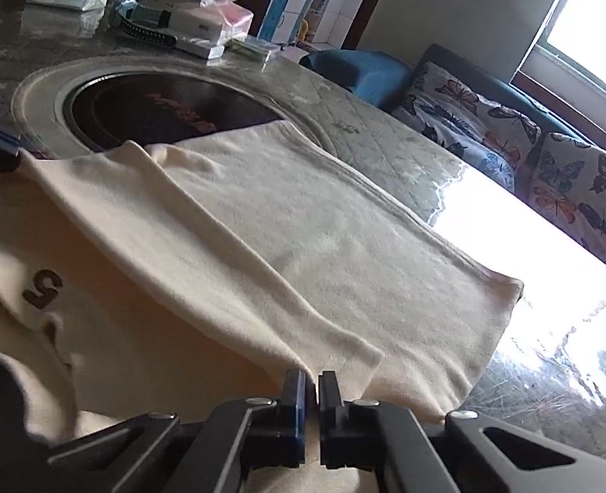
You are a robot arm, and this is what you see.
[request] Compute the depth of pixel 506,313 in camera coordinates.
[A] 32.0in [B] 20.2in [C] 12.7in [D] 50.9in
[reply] C
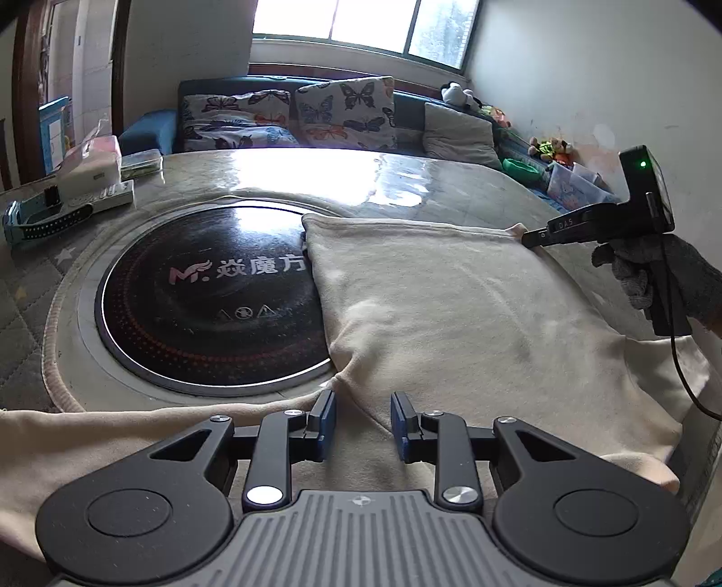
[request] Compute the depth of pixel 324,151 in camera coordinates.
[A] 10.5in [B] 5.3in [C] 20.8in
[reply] C
